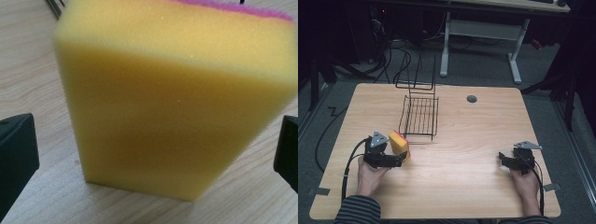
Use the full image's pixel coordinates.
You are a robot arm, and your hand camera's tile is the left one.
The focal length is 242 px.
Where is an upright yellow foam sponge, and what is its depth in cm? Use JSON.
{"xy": [173, 86], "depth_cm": 7.2}
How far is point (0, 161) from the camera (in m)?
0.069
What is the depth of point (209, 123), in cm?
8.2
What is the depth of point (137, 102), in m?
0.080
